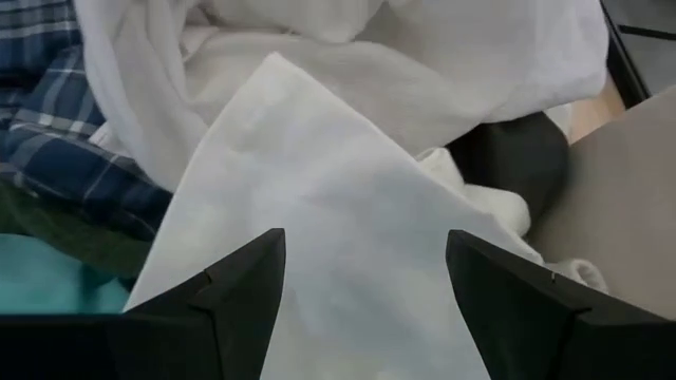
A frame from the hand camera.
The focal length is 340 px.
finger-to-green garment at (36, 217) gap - 0.134 metres
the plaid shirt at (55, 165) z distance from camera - 0.141 metres
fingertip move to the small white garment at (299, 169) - left by 0.026 metres, up by 0.016 metres and forward by 0.031 metres
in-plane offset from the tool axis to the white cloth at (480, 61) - right by 0.051 metres and up by 0.056 metres
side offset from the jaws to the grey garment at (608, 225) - right by 0.123 metres
